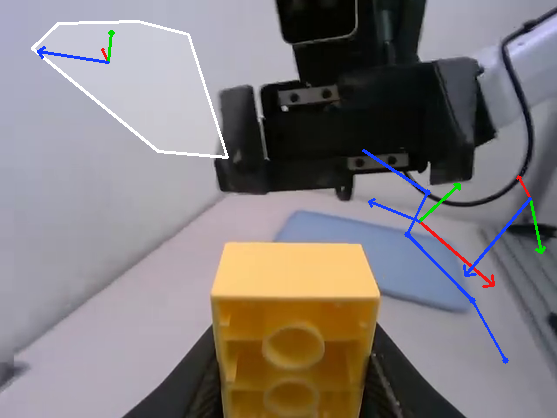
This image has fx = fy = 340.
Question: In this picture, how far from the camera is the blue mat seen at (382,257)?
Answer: I'd say 0.715 m.

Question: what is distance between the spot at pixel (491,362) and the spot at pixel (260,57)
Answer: Best guess: 0.766 m.

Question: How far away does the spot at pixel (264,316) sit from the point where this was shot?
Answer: That's 0.062 m.

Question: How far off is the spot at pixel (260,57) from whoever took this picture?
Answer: Depth: 0.817 m.

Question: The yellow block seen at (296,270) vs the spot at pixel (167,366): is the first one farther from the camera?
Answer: no

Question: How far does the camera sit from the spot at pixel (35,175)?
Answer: 0.420 m from the camera.

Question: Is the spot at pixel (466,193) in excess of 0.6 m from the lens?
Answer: yes

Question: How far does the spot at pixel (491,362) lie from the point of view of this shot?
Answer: About 0.482 m.

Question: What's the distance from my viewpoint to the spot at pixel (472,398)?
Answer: It's about 0.423 m away.

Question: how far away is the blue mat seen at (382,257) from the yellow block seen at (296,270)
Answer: Roughly 0.685 m in a straight line.

